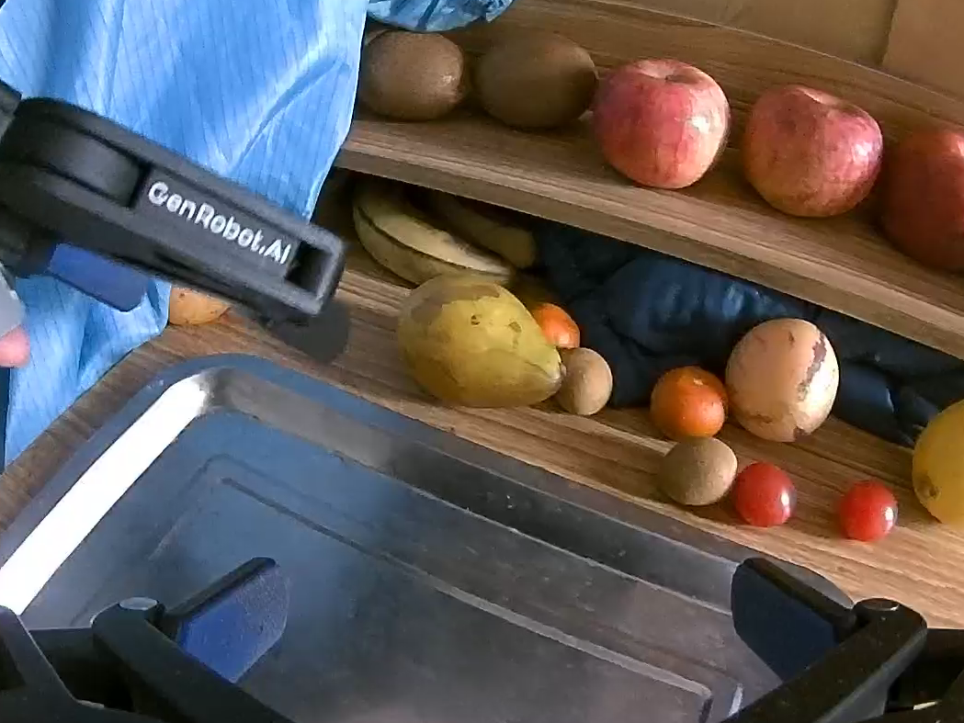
Prompt: Roughly how far is the small brown kiwi at column 697, row 471 from the curved wooden shelf at column 823, row 254 in the actual scene?
Response: 11.8 cm

Prompt: Measure the straight-line distance from the yellow-green mango at column 479, row 343 to the metal tray at column 410, row 437.
Response: 4.5 cm

Prompt: What distance separates the metal tray at column 410, row 437 from the camera?
Response: 26.1 cm

Prompt: Please work out how wide the small brown kiwi at column 697, row 471 is.
Response: 3.1 cm

